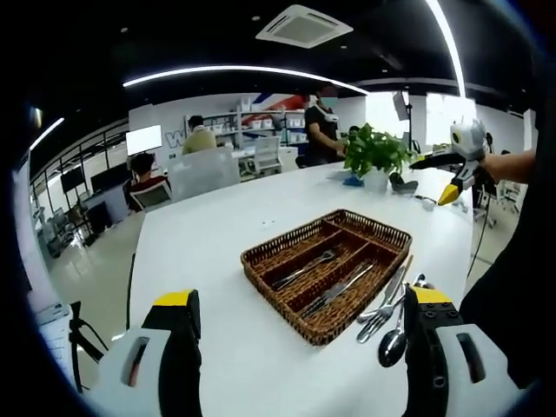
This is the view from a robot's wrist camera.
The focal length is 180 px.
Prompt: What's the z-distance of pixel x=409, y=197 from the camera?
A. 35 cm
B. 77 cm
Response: B

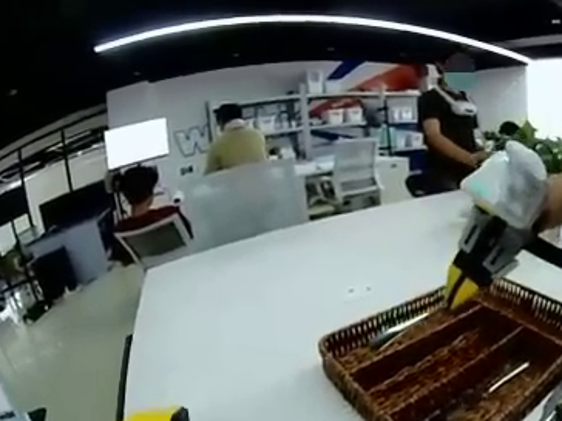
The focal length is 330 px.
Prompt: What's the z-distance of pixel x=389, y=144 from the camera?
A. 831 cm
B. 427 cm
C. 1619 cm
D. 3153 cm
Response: B

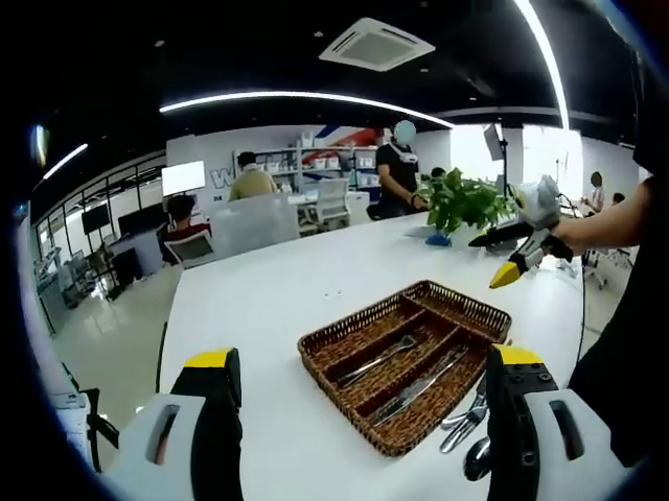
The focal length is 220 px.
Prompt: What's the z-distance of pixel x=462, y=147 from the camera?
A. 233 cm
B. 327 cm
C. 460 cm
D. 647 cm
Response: C

